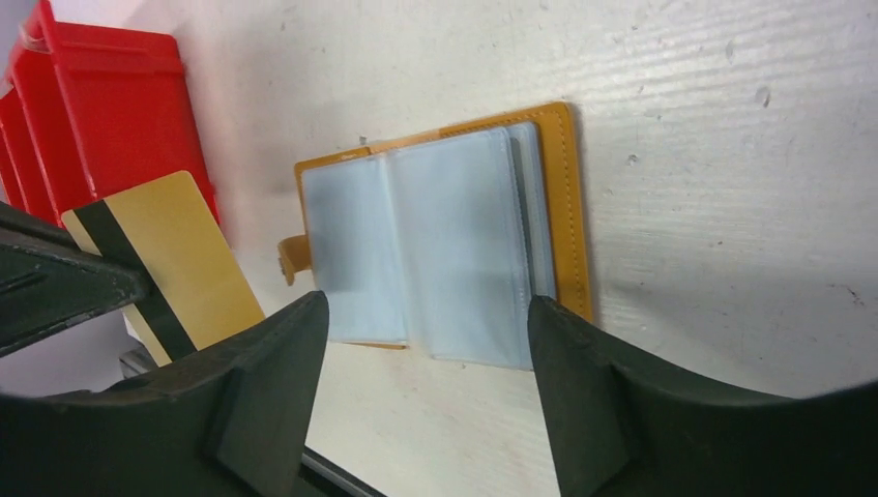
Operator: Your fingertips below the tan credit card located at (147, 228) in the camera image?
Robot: yes
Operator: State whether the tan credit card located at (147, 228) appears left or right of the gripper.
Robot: left
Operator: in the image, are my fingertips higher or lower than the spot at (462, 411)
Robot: higher
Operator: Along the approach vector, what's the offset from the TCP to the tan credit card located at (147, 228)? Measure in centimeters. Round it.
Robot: 5 cm
